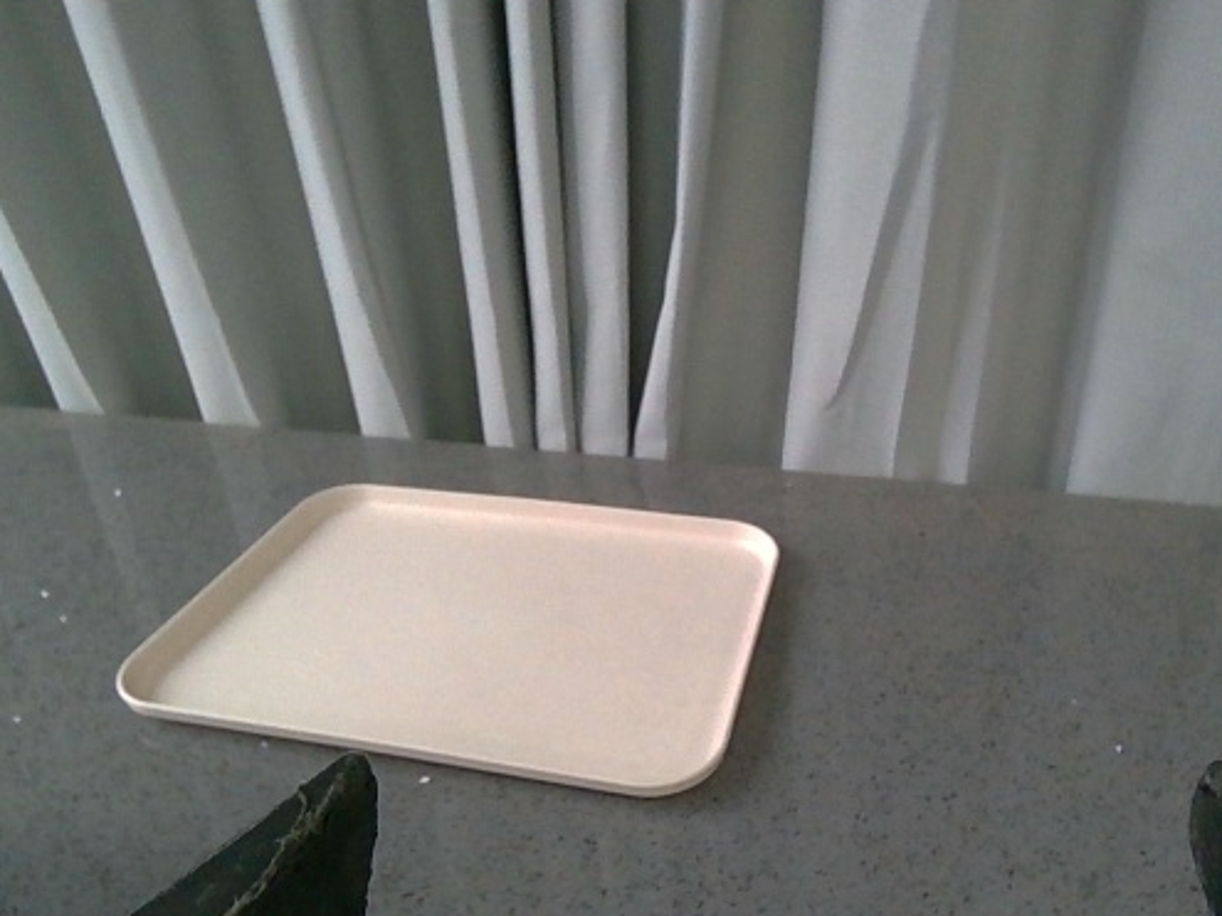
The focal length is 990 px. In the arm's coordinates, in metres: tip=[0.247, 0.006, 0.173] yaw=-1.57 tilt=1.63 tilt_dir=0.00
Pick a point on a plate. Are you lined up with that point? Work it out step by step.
Plate: at (460, 633)
Where the gripper would land, going straight down: below the picture
Gap right in the picture: about -0.142 m
Gap up in the picture: about 0.372 m
Picture right, in the arm's axes = (cos(yaw), sin(yaw)) = (cos(-1.57), sin(-1.57)) = (0.001, -1.000)
Picture up, in the arm's axes = (-sin(yaw), cos(yaw)) = (1.000, 0.001)
Move = gap right * picture right + gap up * picture up = -0.142 * (0.001, -1.000) + 0.372 * (1.000, 0.001) = (0.372, 0.142) m
Target = tip + move = (0.247, 0.006) + (0.372, 0.142) = (0.619, 0.148) m
Length of the move = sqrt(0.372^2 + 0.142^2) = 0.398 m
Lined up (within 0.02 m)? 0.398 >= 0.02, so no
